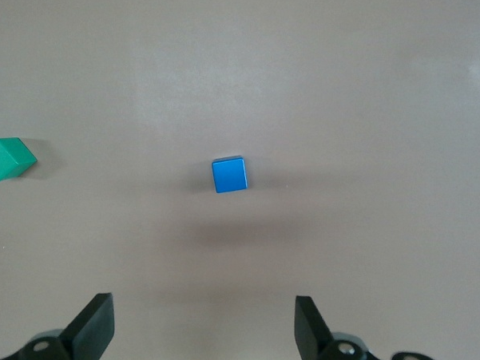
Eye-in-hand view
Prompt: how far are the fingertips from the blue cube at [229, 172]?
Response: 327 millimeters away.

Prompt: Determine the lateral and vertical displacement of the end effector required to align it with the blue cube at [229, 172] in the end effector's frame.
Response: Move 17 millimeters right and 50 millimeters up.

